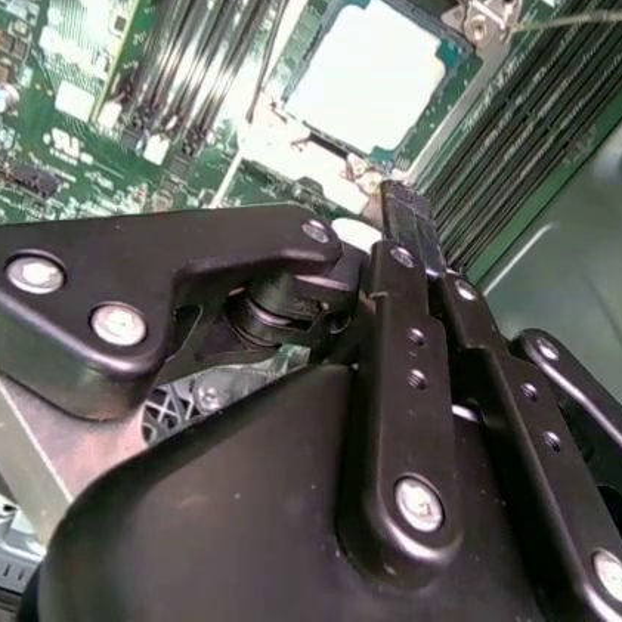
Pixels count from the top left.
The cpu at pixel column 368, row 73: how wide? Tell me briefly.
Width-wise, the cpu at pixel column 368, row 73 comes in at 4.4 cm.
